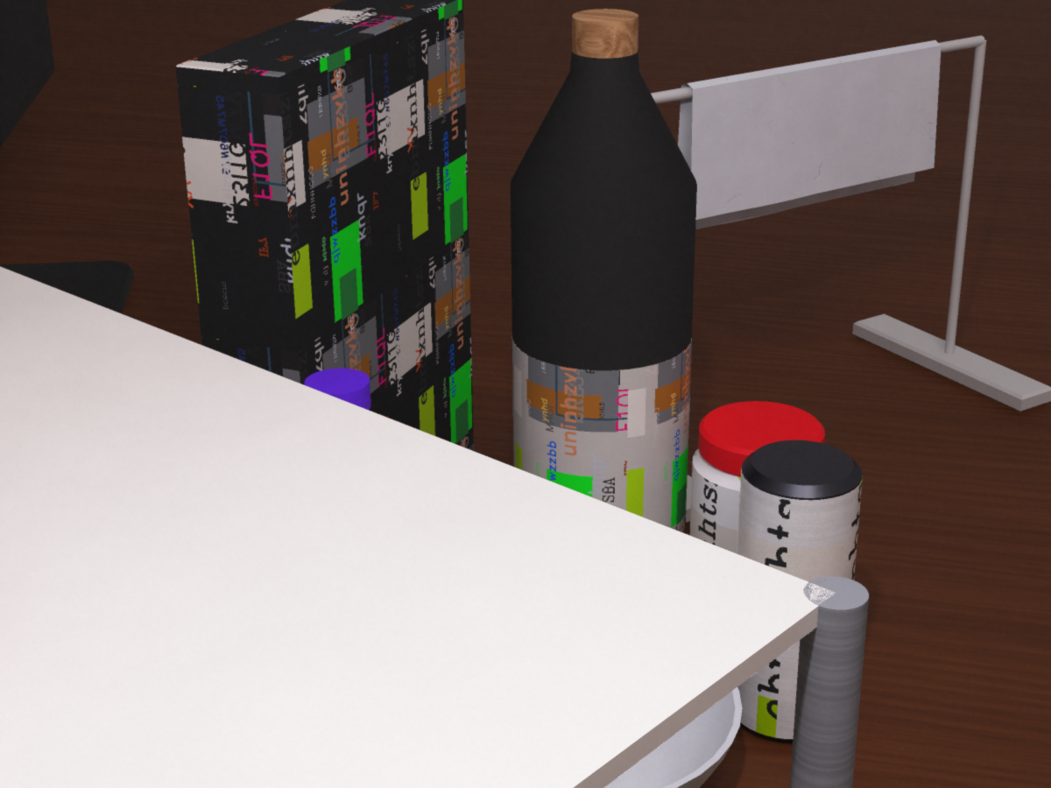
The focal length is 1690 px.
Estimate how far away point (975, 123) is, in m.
1.10
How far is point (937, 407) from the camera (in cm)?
111.6
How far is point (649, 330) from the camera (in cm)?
78.6
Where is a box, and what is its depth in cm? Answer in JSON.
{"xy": [339, 203], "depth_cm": 85.2}
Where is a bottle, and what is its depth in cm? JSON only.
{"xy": [604, 284], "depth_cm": 77.1}
